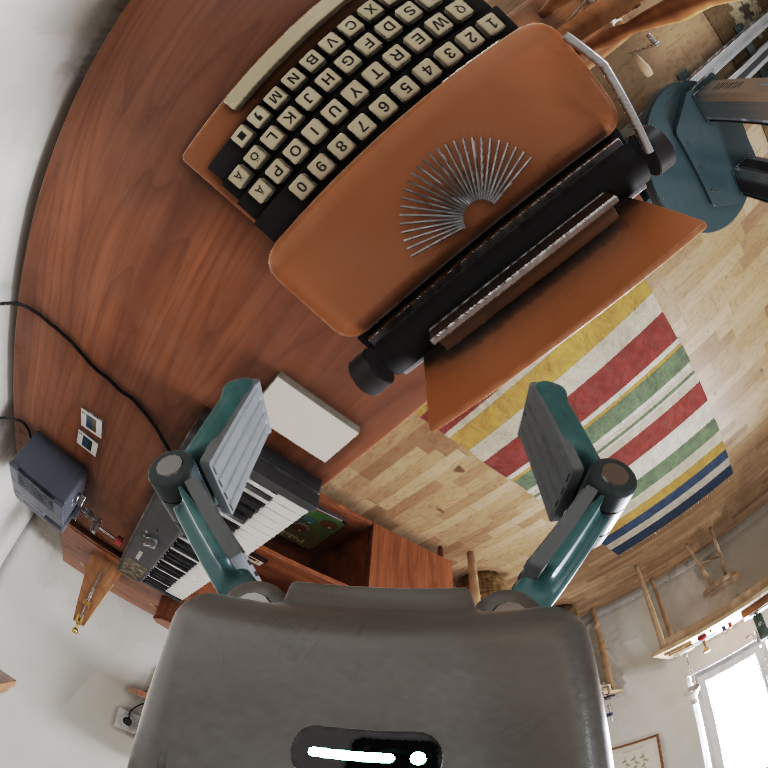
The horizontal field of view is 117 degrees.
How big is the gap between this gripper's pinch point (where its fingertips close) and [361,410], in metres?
0.337

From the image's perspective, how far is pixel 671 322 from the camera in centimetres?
112.0

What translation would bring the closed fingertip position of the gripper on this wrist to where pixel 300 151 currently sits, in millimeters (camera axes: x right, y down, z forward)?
(-70, -193, 119)

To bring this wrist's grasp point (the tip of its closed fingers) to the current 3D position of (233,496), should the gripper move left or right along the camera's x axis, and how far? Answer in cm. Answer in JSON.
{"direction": "left", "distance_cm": 5.1}

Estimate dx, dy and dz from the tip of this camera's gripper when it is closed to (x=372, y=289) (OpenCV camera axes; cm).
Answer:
(-1.2, -8.1, 14.8)

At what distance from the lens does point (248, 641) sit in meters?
0.044

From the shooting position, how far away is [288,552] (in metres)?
1.721

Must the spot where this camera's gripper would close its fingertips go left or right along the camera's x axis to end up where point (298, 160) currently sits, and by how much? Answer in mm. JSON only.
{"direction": "left", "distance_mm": 72}

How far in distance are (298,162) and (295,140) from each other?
0.063 feet

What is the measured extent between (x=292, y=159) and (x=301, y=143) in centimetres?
1.5

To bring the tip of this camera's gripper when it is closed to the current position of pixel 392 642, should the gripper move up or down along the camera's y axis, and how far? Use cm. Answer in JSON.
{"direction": "down", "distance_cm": 2.9}

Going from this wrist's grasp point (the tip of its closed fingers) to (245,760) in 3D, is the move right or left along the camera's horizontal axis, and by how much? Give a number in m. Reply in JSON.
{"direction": "left", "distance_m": 0.021}

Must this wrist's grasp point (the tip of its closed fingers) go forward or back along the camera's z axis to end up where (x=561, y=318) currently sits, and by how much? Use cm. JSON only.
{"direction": "forward", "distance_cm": 6.8}

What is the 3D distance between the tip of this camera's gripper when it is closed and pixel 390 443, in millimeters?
1376

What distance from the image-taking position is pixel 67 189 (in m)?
0.307

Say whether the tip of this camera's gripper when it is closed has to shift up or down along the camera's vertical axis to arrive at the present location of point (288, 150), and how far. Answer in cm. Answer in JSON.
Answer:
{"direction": "up", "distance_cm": 19.5}

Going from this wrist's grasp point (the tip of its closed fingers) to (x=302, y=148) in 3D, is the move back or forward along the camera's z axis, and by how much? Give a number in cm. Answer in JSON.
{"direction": "forward", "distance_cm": 11.8}

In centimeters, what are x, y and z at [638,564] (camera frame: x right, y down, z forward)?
(189.0, 134.0, 211.9)

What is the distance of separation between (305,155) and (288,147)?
0.052 ft

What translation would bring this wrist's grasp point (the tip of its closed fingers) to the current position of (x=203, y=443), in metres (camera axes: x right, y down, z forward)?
(-0.057, 0.009, -0.035)
